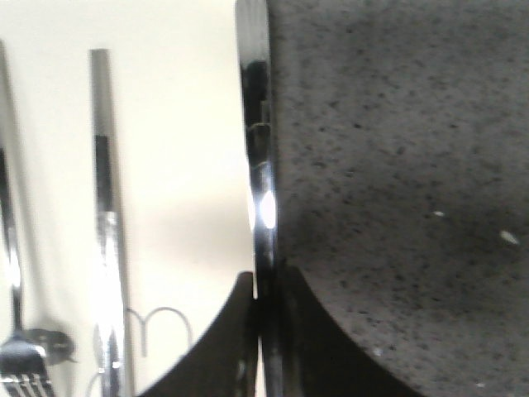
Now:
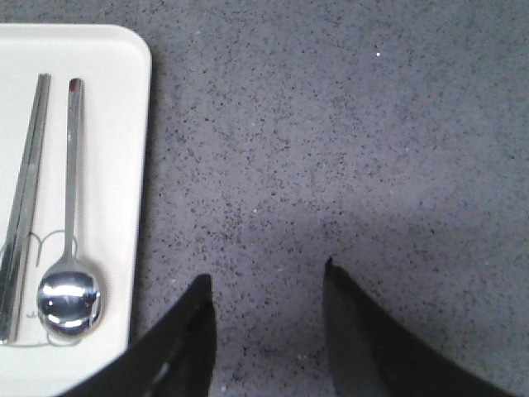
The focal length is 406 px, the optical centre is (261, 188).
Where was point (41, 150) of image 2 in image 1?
[121, 187]
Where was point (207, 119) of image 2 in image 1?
[362, 127]
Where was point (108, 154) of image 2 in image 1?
[215, 193]
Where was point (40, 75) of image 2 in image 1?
[98, 59]
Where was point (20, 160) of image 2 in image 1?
[95, 202]
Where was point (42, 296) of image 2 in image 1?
out of view
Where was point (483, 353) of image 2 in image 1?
out of view
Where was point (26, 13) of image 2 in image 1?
out of view
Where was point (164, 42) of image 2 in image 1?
out of view
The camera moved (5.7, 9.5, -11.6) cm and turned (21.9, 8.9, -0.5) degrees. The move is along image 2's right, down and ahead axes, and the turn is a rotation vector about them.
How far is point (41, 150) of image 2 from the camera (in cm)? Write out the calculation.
Same point in image 1: (121, 187)
Lens distortion: small
With the camera's turn undone = (121, 187) rotated by (-21.9, -8.9, 0.5) degrees = (30, 355)
Disparity in y = 355 - 150 = 205 px
Pixels from centre = 355 - 188 = 167 px
Depth = (focal length × move down - pixels from centre × move ahead) / disparity = (406 × 9.5 - 167 × (-11.6)) / 205 = (3857 - (-1937.2)) / 205 = 5794.2 / 205 = 28.3 cm
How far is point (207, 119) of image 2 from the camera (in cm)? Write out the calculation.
Same point in image 1: (362, 127)
Lens distortion: small
With the camera's turn undone = (362, 127) rotated by (-21.9, -8.9, 0.5) degrees = (297, 285)
Disparity in y = 285 - 119 = 166 px
Pixels from centre = 285 - 188 = 97 px
Depth = (focal length × move down - pixels from centre × move ahead) / disparity = (406 × 9.5 - 97 × (-11.6)) / 166 = (3857 - (-1125.2)) / 166 = 4982.2 / 166 = 30.0 cm
